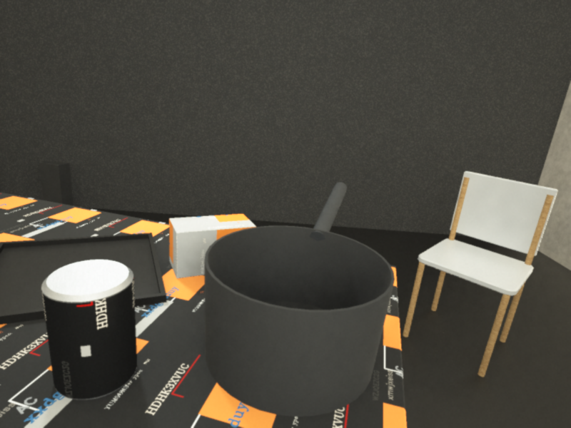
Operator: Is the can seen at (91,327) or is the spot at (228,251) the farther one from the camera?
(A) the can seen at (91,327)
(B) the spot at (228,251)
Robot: (B) the spot at (228,251)
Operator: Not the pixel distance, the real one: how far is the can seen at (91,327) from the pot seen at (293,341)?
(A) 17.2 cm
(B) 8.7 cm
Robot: (A) 17.2 cm
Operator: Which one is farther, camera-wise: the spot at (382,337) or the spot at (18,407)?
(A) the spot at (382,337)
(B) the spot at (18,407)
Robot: (A) the spot at (382,337)
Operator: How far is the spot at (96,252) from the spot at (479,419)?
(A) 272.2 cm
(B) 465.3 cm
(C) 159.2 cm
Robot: (C) 159.2 cm
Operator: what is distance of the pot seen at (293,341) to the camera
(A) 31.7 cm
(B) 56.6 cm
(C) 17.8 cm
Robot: (A) 31.7 cm
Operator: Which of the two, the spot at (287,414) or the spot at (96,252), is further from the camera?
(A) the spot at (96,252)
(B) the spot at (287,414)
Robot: (A) the spot at (96,252)
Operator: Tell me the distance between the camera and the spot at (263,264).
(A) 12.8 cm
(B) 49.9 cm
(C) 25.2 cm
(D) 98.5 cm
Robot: (B) 49.9 cm
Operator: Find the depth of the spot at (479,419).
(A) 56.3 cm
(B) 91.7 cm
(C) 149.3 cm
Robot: (C) 149.3 cm
